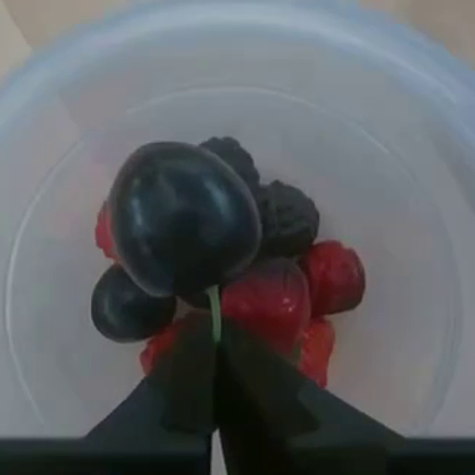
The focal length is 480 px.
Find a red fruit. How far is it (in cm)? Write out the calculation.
Pixel: (331, 265)
Edge pixels: (327, 241), (342, 311)
Apparent size = √((342 − 327)² + (311 − 241)²) = 72 px
Actual size ≈ 2.0 cm
Distance from the camera = focal length × actual size ÷ apparent size = 480 × 2.0 ÷ 72 = 13.3 cm
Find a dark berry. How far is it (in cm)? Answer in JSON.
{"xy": [288, 213], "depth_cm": 12.9}
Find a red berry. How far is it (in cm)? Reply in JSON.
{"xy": [318, 338], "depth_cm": 12.9}
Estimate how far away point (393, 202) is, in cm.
14.8
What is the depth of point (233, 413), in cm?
8.3
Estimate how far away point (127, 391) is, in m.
0.164
